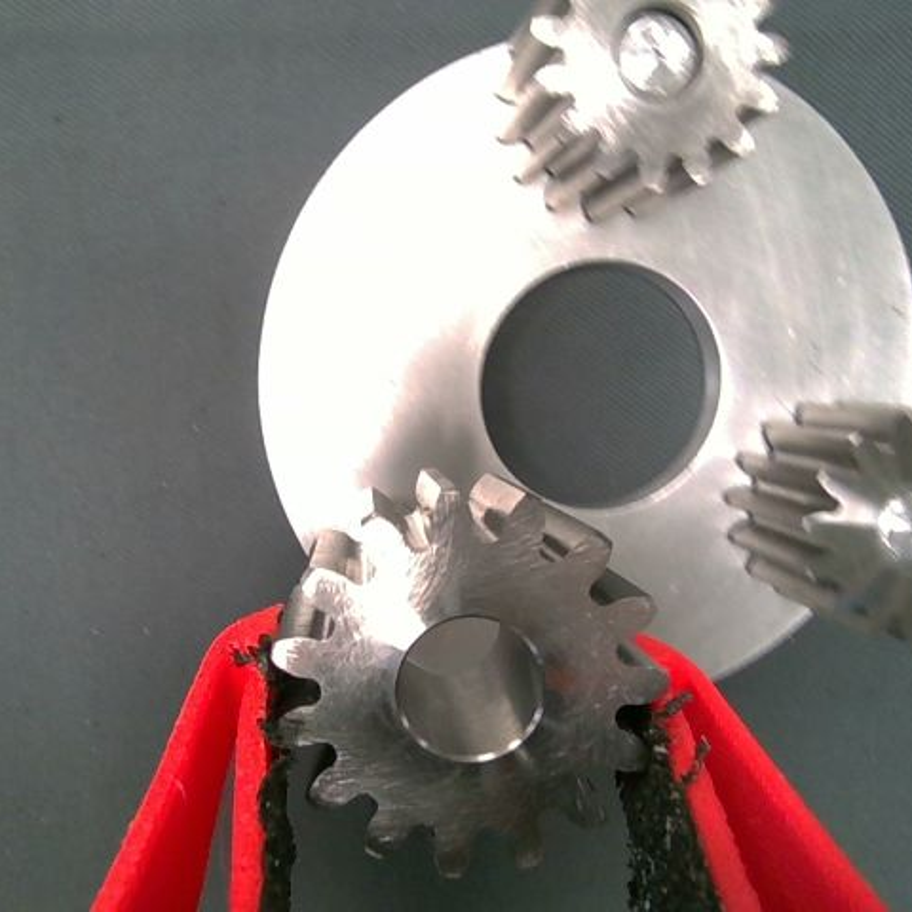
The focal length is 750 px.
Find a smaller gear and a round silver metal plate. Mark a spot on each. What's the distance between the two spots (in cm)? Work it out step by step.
Smaller gear: at (854, 504), depth ~ 13.2 cm
Round silver metal plate: at (415, 246), depth ~ 14.5 cm
Difference in the image plane ~ 9.3 cm
Depth difference = 14.5 - 13.2 = 1.3 cm
Straight-line distance = sqrt(difference in the image plane**2 + depth difference**2) = sqrt(9.3**2 + 1.3**2) = 9.4 cm
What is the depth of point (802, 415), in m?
0.155
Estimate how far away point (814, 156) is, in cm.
15.2
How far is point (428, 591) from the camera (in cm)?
7.5
